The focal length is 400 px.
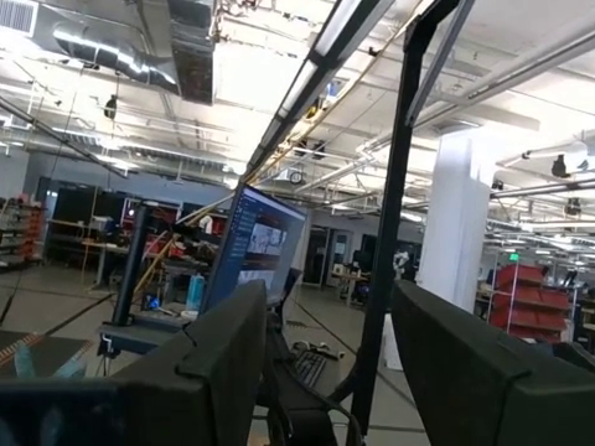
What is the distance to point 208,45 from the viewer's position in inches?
133.54

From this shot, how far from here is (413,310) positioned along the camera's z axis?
0.293 feet

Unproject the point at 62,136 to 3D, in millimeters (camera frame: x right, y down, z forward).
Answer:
(-3441, -1259, 5822)

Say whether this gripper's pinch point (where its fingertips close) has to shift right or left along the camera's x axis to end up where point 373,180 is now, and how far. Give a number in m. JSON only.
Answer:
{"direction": "right", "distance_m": 1.167}

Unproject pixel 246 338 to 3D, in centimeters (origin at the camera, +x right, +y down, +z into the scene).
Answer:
(-1.0, 2.3, 7.9)

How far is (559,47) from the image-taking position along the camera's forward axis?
2771 mm

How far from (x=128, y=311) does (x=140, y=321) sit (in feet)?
0.22

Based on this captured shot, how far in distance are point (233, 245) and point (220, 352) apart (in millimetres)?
1231

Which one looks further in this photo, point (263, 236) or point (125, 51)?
point (125, 51)

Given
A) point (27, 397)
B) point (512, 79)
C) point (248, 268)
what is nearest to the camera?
point (27, 397)

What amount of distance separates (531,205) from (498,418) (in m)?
7.01

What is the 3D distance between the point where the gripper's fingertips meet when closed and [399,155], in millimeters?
892

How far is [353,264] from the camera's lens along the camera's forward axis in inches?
238.00

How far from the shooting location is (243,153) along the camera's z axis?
6080mm

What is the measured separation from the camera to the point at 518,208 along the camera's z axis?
6.18m

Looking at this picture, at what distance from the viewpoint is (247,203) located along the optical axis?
4.267 feet

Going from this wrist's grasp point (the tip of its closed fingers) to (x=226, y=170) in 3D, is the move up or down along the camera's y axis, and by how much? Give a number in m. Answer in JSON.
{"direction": "up", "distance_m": 0.819}

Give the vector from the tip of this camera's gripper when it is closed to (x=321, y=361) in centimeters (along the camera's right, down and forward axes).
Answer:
(8.8, 54.1, 151.2)

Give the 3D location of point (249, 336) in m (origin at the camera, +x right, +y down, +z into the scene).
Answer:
(-0.010, 0.023, 0.081)

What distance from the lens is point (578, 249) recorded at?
5.95 m

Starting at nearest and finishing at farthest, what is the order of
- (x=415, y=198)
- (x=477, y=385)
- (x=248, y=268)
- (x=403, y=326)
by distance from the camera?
1. (x=477, y=385)
2. (x=403, y=326)
3. (x=248, y=268)
4. (x=415, y=198)

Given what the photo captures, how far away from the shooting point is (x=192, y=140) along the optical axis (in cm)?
605.8

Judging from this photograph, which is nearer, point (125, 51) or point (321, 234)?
point (125, 51)

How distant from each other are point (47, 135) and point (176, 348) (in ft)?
22.59

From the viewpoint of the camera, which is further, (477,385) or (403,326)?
(403,326)

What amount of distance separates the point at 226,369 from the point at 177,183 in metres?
6.32

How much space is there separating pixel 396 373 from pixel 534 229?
146.63 inches
